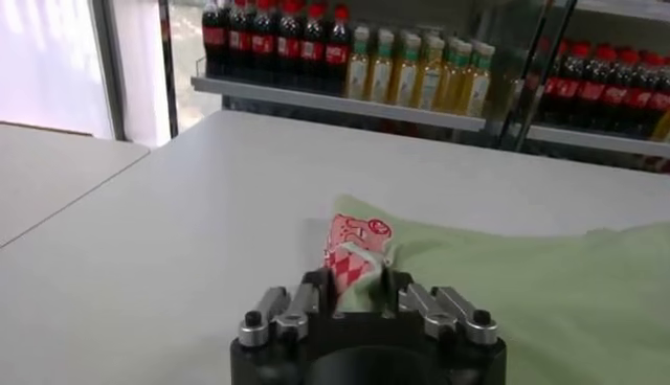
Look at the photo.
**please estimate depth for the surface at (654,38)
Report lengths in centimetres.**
Roughly 122.3 centimetres from the viewpoint.

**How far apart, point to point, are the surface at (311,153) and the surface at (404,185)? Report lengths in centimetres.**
They're about 12.4 centimetres apart.

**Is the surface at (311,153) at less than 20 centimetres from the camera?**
no

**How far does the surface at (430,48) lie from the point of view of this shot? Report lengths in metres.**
About 0.986 metres.

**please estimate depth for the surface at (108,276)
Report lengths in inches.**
Maybe 8.5 inches.

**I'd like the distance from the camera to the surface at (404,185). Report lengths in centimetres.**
The camera is 38.8 centimetres from the surface at (404,185).

